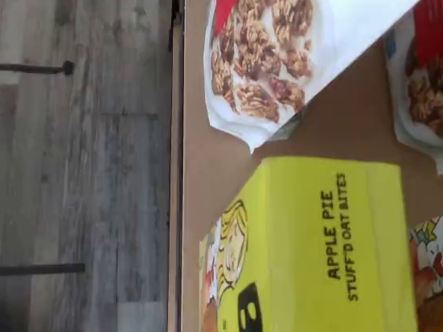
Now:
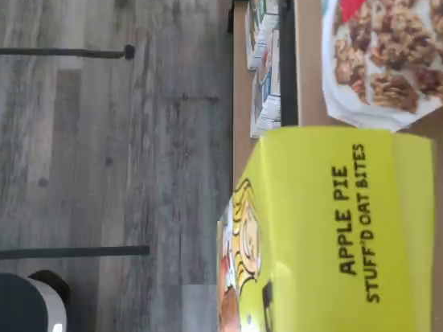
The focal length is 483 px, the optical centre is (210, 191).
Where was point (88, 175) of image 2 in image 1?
[22, 191]
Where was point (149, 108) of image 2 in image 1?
[87, 124]
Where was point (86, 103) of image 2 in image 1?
[22, 118]
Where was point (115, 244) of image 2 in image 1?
[48, 262]
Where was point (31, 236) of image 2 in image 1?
out of view
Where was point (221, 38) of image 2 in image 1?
[162, 56]
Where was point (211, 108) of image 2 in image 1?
[151, 124]
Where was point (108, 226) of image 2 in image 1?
[41, 243]
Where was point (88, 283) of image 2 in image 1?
[18, 303]
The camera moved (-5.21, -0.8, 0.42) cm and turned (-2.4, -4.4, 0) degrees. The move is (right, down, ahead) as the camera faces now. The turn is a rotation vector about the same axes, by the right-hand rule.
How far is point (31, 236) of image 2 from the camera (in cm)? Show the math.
Match in image 1: out of view, so can't triangulate
Depth ≈ 102.1 cm
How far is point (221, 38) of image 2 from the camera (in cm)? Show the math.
Match in image 1: (162, 56)
Lens distortion: small
Without the rotation = (162, 56) rotated by (2.4, 4.4, 0) degrees = (199, 35)
Disparity in x = 199 - 221 = -22 px
Pixels from centre = 199 - 210 = -11 px
Depth = (focal length * move right - pixels from centre * move ahead) / disparity = (483 * (-5.21) - (-11) * 0.42) / (-22) = (-2516.43 - (-4.62)) / (-22) = -2511.81 / (-22) = 114.2 cm
